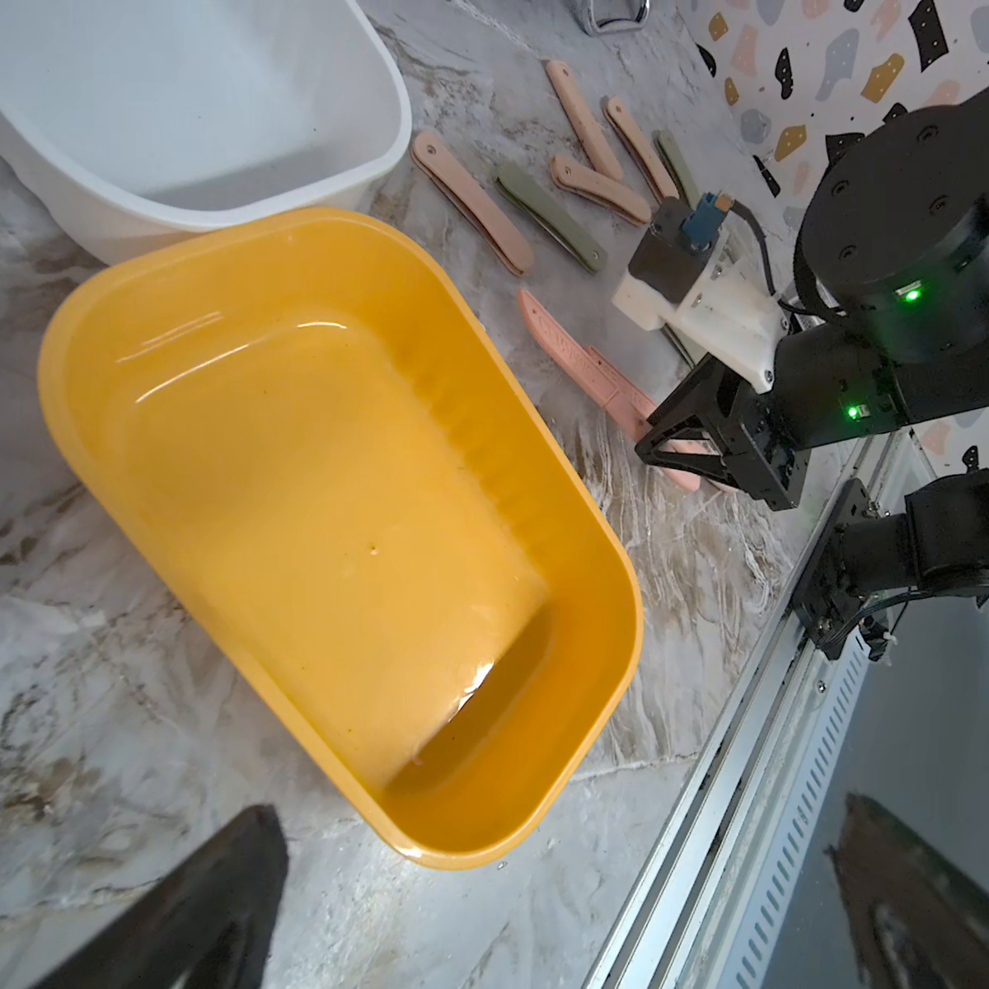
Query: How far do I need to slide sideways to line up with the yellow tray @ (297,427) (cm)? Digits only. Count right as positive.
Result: -12.3
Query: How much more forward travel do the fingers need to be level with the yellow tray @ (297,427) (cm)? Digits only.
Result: 18.8
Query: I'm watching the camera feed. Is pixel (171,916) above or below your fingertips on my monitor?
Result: below
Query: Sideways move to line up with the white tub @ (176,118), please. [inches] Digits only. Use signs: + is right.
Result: -7.1
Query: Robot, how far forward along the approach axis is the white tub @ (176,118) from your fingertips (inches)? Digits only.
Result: 9.8
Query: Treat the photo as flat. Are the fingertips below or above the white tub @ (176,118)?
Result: below
